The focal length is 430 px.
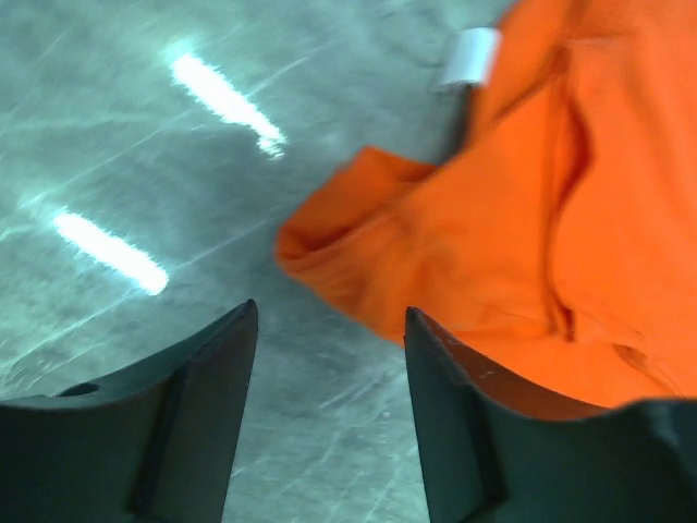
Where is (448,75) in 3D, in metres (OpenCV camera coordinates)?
(0.046, -0.085, 0.192)

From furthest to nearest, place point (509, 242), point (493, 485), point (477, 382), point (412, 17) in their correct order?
point (509, 242) > point (412, 17) > point (477, 382) > point (493, 485)

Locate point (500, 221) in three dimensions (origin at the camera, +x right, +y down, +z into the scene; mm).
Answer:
(75, -21, 208)

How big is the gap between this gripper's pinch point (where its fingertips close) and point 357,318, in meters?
0.038

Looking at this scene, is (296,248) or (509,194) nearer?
(296,248)

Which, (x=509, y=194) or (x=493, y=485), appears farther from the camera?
(x=509, y=194)

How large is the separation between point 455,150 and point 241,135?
102 mm

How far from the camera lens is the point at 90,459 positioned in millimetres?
56

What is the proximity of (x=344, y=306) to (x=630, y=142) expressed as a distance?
184 mm

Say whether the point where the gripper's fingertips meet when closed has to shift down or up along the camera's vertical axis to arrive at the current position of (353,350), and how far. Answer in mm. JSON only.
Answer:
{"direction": "down", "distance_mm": 26}

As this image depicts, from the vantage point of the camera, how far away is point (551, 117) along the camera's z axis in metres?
0.202

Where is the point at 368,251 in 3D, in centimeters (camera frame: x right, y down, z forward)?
(0.9, -0.5, 16.8)

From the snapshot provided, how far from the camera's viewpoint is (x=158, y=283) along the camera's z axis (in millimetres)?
185

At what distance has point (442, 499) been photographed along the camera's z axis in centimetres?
9.1

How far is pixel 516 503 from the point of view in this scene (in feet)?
0.193

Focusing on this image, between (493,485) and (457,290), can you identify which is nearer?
(493,485)

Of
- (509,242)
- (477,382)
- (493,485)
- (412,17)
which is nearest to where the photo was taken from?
(493,485)

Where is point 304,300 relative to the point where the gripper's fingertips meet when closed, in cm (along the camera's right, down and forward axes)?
(-1.5, 0.0, 5.6)

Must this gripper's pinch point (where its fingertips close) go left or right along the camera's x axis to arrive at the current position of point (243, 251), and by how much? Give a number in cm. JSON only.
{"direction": "left", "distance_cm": 4.1}

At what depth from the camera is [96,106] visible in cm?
16.2

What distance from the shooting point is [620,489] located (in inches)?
1.49

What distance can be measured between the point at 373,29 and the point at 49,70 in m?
0.128

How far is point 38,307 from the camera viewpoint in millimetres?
174

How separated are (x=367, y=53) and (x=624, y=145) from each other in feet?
0.495

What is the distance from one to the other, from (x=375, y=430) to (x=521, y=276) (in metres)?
0.115

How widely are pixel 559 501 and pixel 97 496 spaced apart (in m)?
0.062

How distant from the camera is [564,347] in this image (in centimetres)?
23.9
